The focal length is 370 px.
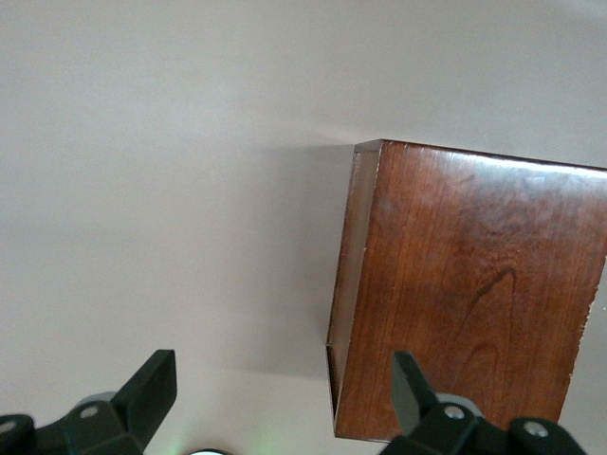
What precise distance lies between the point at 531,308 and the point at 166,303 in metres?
0.541

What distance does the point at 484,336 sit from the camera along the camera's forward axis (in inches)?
16.02

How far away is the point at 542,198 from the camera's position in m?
0.377

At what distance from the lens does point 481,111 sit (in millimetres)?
563

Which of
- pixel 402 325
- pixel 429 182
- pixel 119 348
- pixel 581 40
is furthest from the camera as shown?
pixel 119 348

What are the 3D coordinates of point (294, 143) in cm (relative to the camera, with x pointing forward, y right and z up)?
(57.5, -1.9, 13.8)

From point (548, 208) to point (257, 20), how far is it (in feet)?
1.515

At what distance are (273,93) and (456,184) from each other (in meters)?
0.320

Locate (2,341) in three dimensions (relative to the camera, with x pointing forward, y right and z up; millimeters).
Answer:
(645, -538, -195)

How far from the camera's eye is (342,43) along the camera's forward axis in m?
0.544

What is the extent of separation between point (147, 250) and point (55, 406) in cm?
35.6

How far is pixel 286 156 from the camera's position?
57.9cm

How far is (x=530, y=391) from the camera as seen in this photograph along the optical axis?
0.420 metres

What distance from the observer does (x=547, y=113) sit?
0.563 meters

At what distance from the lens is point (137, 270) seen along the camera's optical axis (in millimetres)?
618

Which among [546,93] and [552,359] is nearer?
[552,359]

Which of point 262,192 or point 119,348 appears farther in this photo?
point 119,348

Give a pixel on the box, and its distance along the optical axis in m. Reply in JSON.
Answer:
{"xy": [475, 284], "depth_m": 0.395}
